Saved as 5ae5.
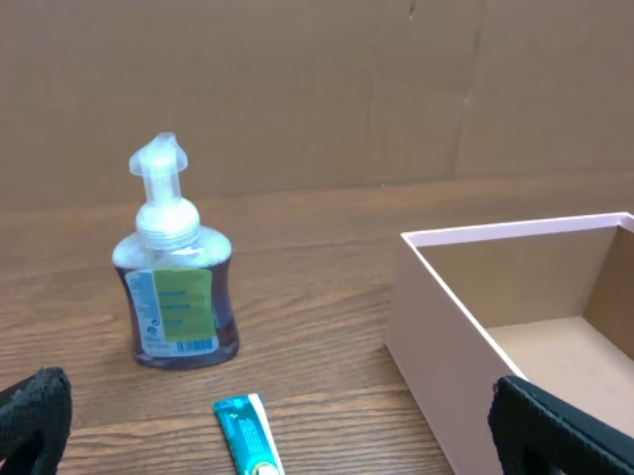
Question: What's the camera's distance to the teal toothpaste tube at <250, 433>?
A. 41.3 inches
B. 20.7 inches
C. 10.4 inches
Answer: C. 10.4 inches

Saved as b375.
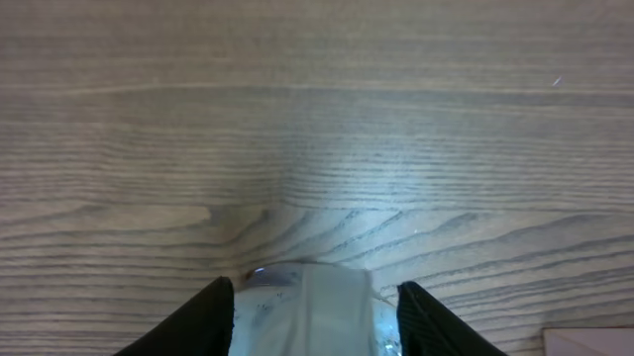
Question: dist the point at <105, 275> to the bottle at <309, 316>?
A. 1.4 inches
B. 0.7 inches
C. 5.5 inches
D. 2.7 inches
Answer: C. 5.5 inches

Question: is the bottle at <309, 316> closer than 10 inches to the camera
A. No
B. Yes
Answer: B. Yes

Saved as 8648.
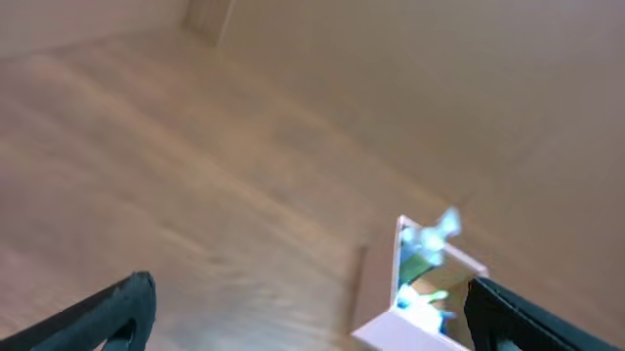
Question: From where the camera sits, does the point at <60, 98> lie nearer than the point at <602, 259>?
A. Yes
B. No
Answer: A. Yes

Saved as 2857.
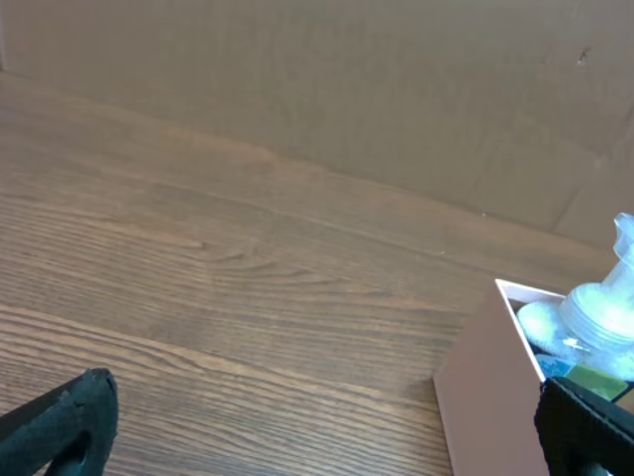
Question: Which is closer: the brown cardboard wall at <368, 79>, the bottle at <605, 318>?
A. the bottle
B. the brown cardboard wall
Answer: A. the bottle

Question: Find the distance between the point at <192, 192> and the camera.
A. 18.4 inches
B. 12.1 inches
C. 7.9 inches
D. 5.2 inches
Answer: A. 18.4 inches

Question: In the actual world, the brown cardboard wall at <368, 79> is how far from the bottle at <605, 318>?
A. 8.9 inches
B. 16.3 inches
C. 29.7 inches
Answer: B. 16.3 inches

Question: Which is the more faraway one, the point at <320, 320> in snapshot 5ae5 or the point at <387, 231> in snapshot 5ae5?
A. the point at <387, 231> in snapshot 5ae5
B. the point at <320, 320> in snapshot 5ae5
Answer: A. the point at <387, 231> in snapshot 5ae5

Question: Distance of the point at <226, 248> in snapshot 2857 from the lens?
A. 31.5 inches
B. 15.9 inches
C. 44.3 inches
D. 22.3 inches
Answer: B. 15.9 inches

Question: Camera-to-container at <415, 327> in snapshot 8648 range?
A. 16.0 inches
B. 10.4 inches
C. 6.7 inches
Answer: A. 16.0 inches

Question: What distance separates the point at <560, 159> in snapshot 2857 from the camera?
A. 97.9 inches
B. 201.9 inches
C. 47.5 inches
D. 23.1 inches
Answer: D. 23.1 inches

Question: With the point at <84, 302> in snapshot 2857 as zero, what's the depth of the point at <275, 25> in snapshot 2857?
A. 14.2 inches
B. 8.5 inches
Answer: B. 8.5 inches

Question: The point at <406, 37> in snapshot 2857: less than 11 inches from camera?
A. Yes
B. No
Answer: B. No

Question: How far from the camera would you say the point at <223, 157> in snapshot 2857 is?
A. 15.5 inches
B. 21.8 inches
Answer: B. 21.8 inches

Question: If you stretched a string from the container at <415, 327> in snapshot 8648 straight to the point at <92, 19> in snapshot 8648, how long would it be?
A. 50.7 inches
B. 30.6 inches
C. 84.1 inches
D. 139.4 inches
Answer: B. 30.6 inches

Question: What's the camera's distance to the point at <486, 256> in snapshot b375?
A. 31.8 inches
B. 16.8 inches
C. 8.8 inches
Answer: C. 8.8 inches

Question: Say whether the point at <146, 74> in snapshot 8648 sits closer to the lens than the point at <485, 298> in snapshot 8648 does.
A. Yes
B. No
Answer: B. No

